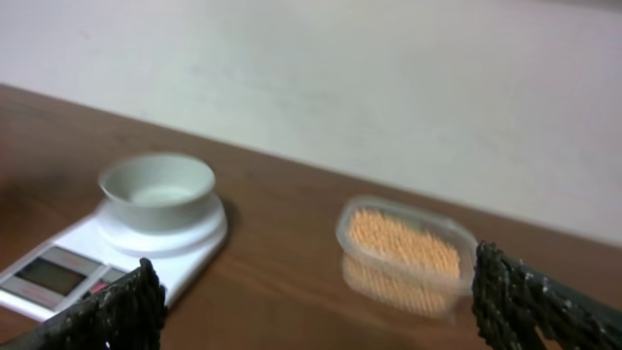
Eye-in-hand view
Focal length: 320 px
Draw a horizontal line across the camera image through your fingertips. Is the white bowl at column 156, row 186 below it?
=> No.
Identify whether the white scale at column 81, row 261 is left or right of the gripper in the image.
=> Left!
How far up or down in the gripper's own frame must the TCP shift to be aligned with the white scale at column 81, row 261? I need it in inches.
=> Move the gripper 5.6 inches down.
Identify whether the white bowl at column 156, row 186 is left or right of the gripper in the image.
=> Left!
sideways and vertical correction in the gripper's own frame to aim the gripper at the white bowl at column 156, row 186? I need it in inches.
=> It's 7.9 inches left and 4.6 inches down in the gripper's frame.
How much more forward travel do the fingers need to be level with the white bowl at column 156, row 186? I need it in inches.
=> The white bowl at column 156, row 186 is 11.7 inches ahead.
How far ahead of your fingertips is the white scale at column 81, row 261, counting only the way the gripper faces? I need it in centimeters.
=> 17.9 centimeters ahead.
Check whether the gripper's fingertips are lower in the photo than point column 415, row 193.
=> Yes.
